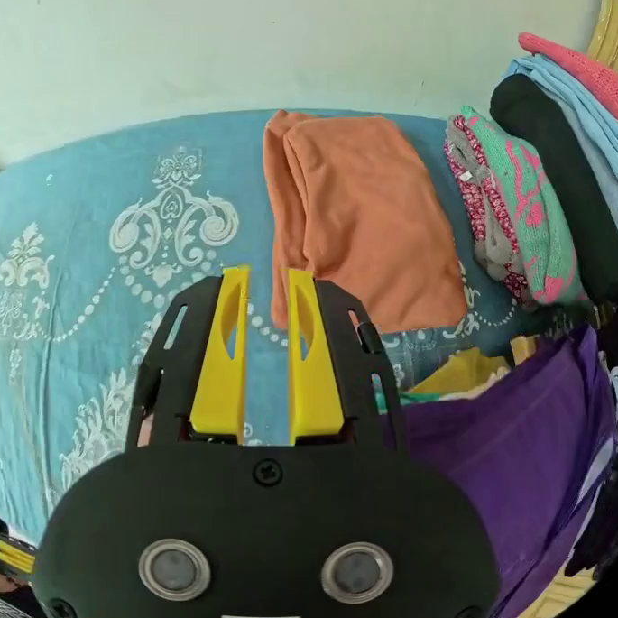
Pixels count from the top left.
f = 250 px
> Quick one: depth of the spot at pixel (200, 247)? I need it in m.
0.408m.
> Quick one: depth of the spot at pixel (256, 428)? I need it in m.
0.336m.
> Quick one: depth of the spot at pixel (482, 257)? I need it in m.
0.420m.
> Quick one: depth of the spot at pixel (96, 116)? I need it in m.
0.425m.
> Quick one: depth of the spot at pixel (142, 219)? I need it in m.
0.413m.
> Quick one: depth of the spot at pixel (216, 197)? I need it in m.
0.444m.
